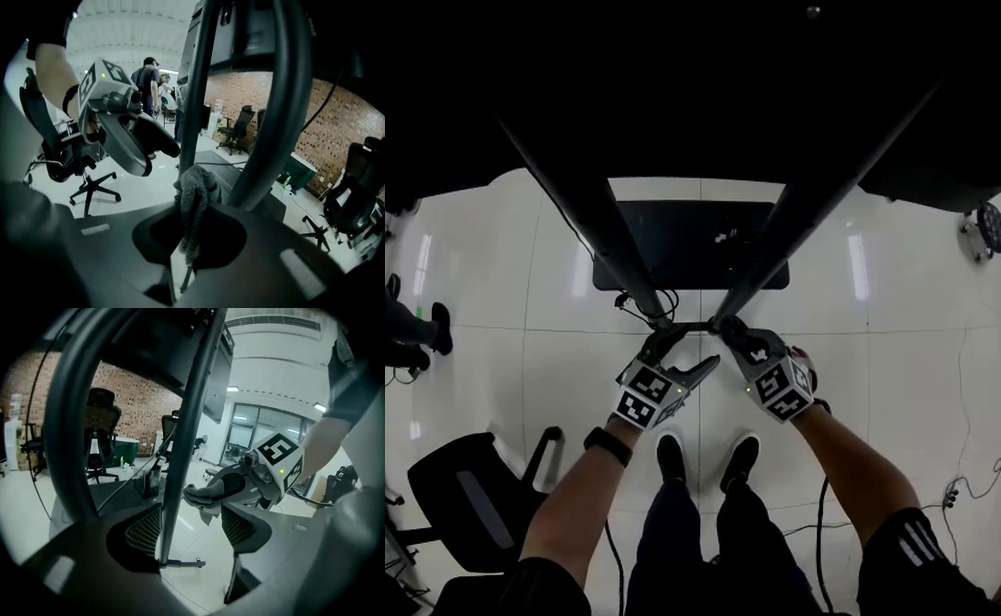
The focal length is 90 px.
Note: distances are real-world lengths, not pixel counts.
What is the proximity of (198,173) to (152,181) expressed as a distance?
116.2 cm

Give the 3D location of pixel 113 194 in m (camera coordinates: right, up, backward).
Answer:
(-0.762, -0.396, -0.671)

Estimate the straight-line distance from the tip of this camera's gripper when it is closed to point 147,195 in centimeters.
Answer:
101.7

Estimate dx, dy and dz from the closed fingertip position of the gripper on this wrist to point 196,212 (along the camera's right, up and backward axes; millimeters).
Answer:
(11, -7, 24)

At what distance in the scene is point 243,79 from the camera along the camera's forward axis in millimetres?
2051

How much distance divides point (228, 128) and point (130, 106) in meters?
2.40

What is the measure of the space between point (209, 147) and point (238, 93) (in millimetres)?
1909

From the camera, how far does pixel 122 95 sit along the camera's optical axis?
0.10m

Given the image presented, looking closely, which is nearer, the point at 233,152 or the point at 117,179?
the point at 117,179

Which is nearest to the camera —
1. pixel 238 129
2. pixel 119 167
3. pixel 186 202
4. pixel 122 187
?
pixel 186 202

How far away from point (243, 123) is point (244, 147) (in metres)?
0.79

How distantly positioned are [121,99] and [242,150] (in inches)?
112.07

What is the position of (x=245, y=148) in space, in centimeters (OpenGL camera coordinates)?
(152.5, 14.0, -240.3)

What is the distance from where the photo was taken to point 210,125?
2987 millimetres

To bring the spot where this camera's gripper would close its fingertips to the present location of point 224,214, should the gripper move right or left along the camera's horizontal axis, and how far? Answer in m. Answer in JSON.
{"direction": "right", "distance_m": 0.033}

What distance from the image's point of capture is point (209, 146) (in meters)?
2.47

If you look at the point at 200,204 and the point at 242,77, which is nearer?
the point at 200,204

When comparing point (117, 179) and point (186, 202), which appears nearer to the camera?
point (186, 202)

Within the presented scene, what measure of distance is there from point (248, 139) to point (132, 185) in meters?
2.79

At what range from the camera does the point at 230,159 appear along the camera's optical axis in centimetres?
197.1

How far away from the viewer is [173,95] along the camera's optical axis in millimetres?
1702

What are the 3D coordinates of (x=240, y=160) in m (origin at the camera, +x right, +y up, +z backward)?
(1.140, -0.156, -2.005)

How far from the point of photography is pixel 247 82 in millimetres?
1981

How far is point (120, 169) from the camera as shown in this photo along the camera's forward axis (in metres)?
1.09

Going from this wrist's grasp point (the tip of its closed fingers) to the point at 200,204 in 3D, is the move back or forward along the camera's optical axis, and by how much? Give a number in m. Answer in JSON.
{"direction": "back", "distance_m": 0.024}

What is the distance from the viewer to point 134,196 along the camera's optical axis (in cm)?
83.8

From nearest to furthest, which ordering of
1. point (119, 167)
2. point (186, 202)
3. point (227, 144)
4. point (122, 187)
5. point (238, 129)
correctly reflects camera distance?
point (186, 202), point (122, 187), point (119, 167), point (238, 129), point (227, 144)
